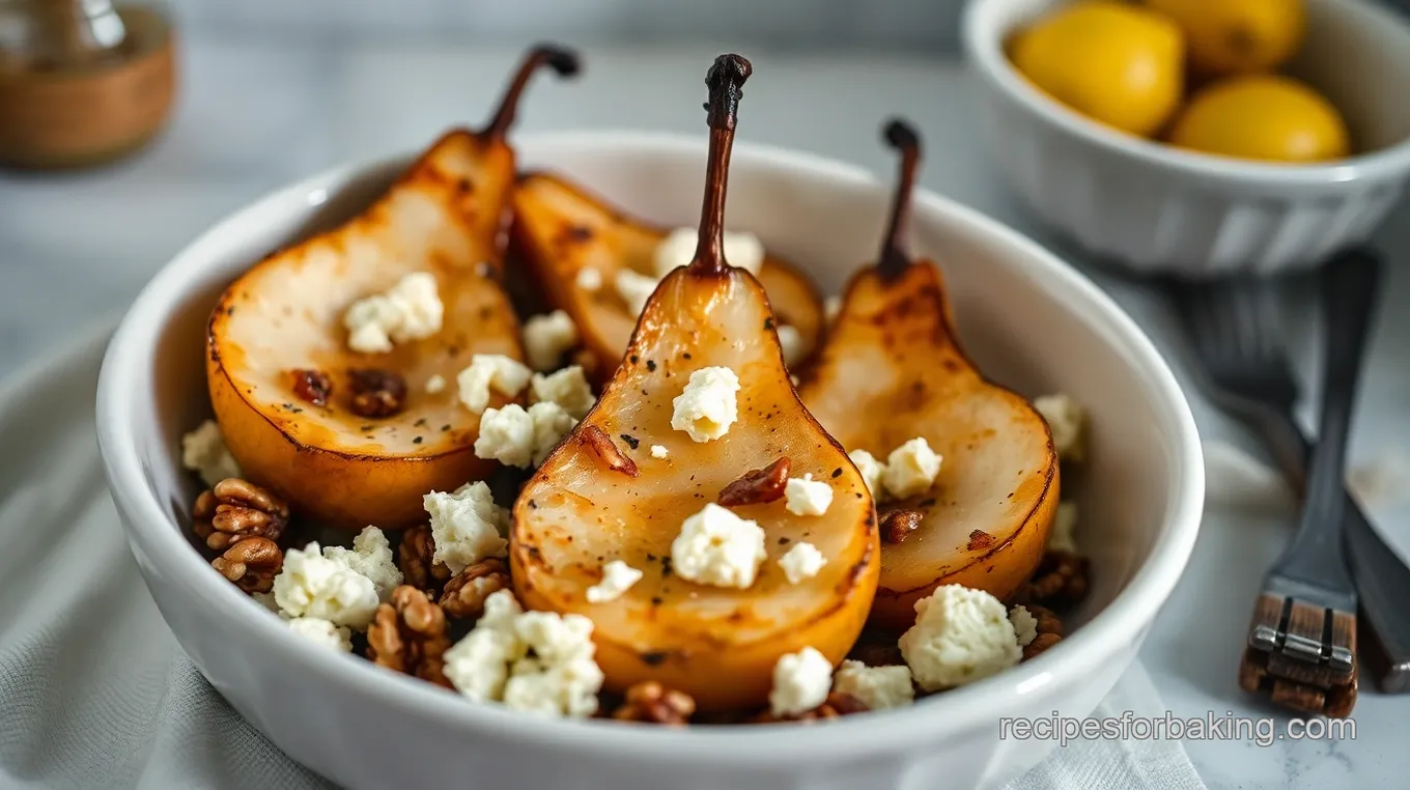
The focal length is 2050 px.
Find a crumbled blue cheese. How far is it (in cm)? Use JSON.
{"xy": [528, 660], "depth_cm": 36.9}
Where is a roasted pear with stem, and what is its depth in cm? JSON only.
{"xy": [689, 478], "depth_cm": 40.8}
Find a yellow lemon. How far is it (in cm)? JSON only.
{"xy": [1262, 121], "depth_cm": 55.9}
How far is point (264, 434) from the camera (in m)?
0.419
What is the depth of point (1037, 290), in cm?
46.9
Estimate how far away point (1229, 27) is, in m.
0.592
